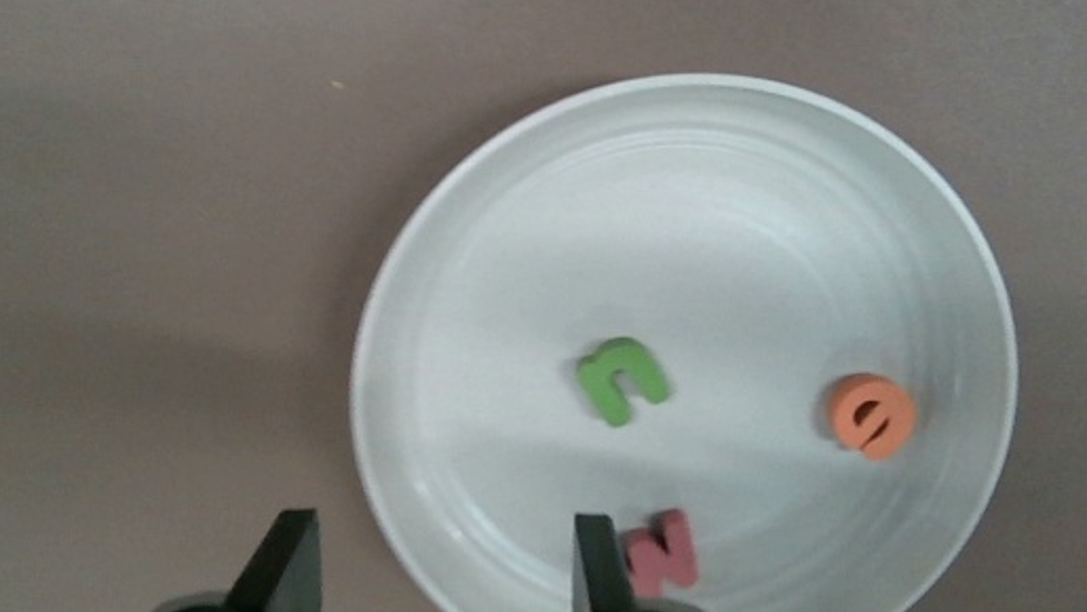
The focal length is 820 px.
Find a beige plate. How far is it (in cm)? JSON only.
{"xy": [668, 218], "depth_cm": 25.2}
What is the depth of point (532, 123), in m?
0.226
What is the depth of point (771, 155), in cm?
24.0
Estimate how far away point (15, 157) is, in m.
0.260
